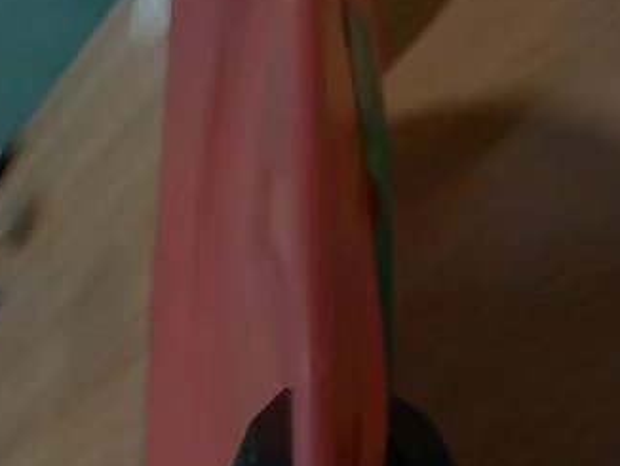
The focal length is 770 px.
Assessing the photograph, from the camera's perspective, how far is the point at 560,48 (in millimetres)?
192

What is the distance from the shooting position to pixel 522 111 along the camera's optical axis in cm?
19.2

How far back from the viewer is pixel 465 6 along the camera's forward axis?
0.758 ft

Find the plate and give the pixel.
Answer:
(255, 246)

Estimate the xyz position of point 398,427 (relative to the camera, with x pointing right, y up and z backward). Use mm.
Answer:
(10, -21, -82)

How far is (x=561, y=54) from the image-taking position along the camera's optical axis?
190 millimetres

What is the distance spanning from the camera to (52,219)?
1.802ft

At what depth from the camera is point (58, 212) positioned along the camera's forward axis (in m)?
0.548

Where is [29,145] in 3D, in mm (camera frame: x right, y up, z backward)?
(-238, 73, -646)

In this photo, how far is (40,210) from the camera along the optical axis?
58.5 cm

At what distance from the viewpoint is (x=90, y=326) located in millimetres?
387
